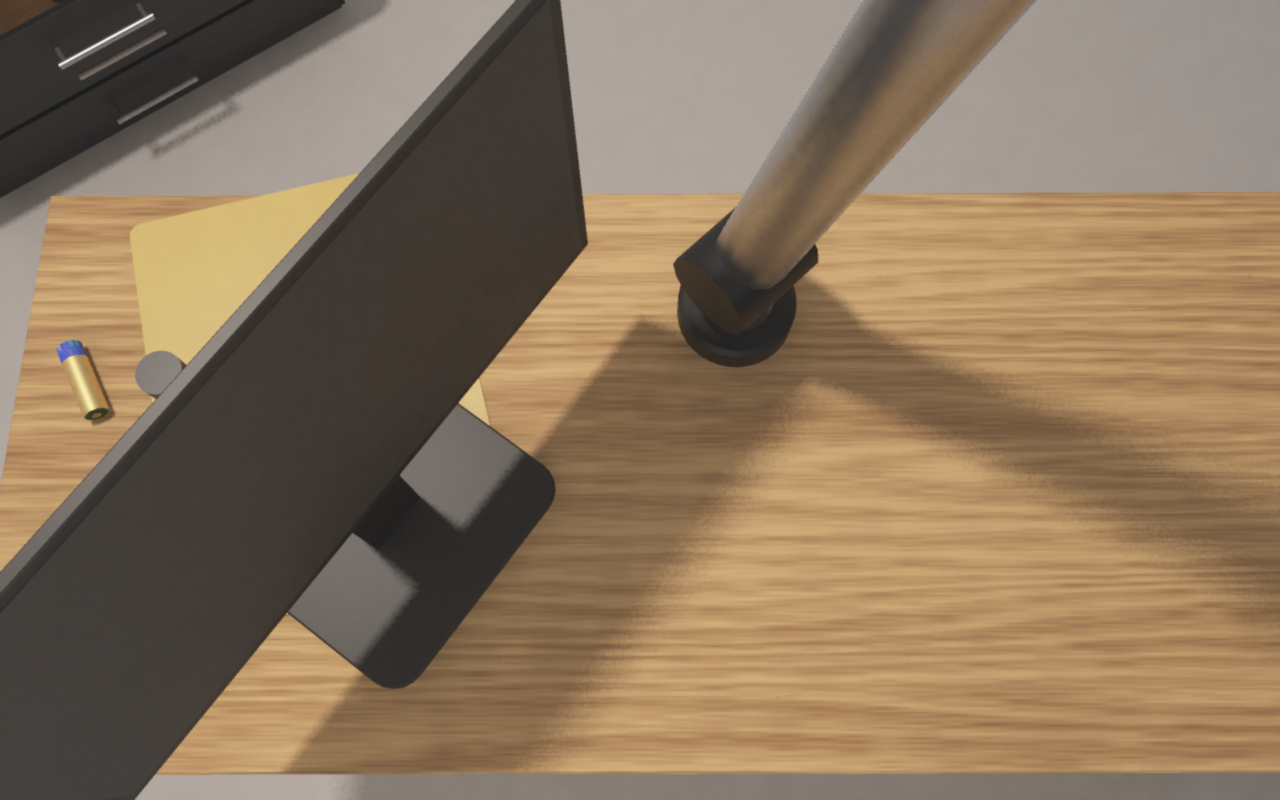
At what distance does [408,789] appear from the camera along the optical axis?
1.657 meters

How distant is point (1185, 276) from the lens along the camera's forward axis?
38.06 inches

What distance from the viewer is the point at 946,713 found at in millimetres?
858

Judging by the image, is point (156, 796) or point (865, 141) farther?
point (156, 796)

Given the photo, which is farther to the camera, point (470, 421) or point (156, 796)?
point (156, 796)

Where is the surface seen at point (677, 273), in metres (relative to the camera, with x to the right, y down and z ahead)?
(0.030, -0.101, 0.860)

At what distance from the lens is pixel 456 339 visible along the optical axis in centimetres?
72.2

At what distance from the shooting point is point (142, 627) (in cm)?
58.0

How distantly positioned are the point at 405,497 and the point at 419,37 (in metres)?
1.432

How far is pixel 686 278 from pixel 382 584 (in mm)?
349

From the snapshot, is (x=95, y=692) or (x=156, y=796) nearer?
(x=95, y=692)

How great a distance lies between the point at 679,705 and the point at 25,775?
0.463 metres

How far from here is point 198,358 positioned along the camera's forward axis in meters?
0.482

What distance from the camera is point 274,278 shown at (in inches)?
19.41

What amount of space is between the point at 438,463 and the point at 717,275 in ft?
0.945

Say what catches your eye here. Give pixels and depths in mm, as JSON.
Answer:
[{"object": "monitor", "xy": [311, 445], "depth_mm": 626}]

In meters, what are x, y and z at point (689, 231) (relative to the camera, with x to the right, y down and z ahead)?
(0.045, -0.153, 0.981)

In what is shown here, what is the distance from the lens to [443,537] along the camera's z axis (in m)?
0.888
